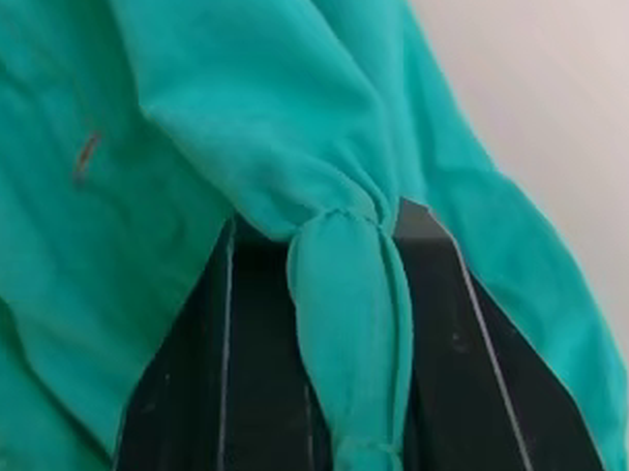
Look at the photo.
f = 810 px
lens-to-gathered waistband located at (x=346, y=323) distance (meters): 0.066
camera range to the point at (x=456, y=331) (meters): 0.067
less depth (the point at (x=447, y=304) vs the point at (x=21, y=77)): point at (x=447, y=304)
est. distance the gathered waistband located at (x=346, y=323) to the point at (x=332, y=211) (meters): 0.011
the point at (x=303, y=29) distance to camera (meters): 0.084
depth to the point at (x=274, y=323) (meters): 0.067
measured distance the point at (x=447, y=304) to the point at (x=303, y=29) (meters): 0.034
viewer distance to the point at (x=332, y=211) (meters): 0.072
